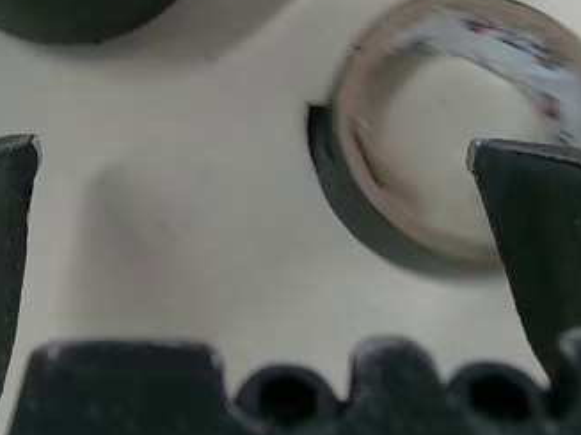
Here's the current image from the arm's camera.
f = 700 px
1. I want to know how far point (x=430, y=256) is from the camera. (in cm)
It's about 12.7 centimeters away.
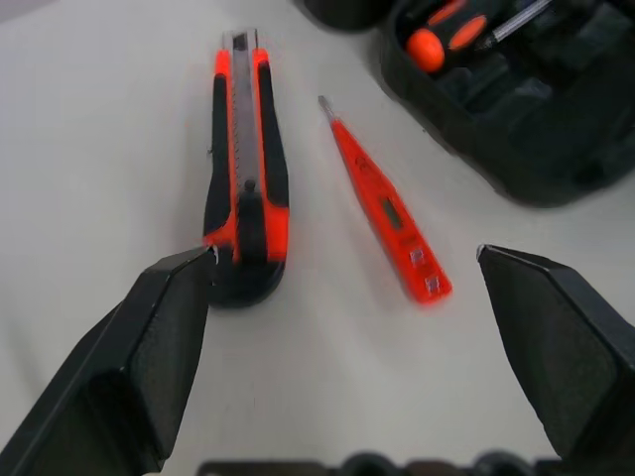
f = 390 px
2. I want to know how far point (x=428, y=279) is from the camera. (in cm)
It's about 17.4 centimeters away.
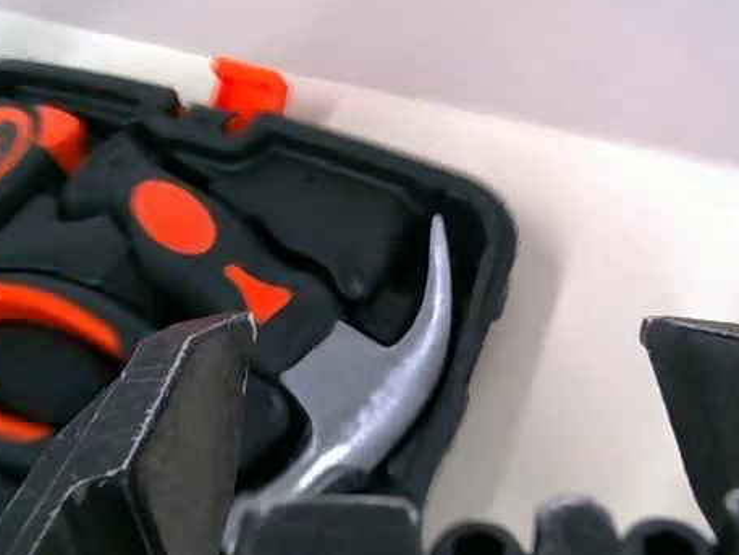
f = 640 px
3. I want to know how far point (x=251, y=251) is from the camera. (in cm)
It's about 18.9 centimeters away.
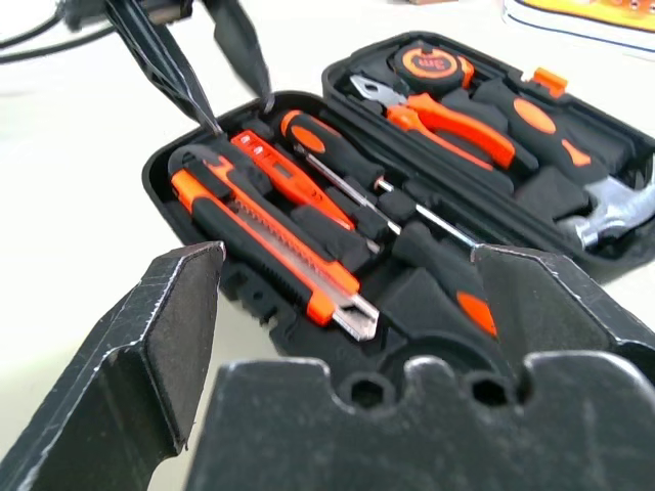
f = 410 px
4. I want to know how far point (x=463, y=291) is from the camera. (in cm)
It's about 20.6 centimeters away.
